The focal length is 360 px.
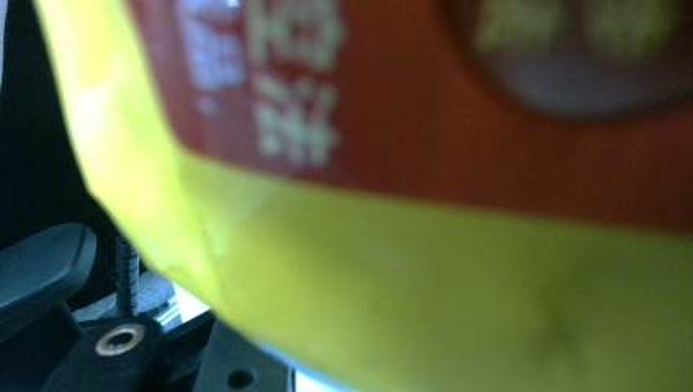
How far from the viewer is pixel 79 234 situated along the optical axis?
0.763ft

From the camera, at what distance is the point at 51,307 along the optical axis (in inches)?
8.79

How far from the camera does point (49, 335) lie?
0.242 metres
